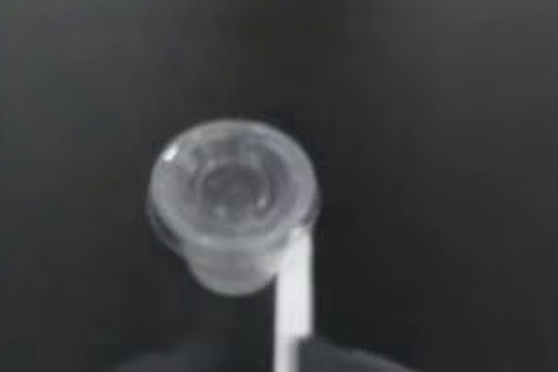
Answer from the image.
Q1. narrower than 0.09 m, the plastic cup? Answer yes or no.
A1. yes

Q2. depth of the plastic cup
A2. That's 0.292 m.

